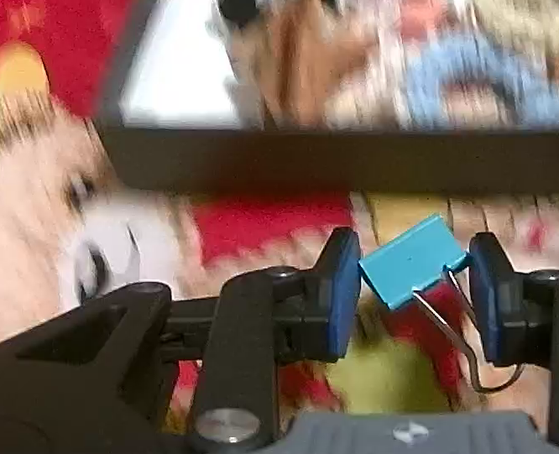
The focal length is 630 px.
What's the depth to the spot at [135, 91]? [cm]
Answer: 22.6 centimetres
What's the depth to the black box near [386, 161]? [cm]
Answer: 19.2 centimetres
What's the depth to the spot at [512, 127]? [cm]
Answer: 17.5 centimetres
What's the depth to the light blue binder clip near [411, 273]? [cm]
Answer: 15.3 centimetres
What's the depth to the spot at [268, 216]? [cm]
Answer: 21.4 centimetres
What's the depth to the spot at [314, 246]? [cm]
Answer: 20.6 centimetres
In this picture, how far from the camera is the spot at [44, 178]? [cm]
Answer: 23.1 centimetres
